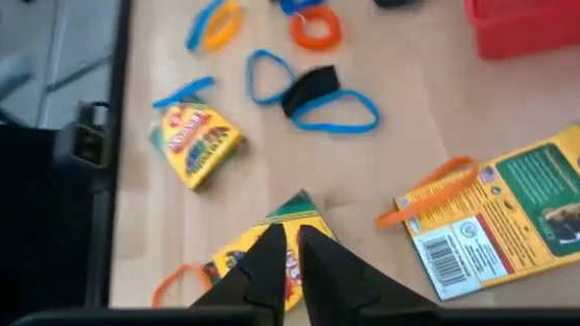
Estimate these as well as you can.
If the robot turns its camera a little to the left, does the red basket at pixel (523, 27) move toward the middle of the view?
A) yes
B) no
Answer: B
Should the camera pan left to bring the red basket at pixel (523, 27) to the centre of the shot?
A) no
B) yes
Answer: A
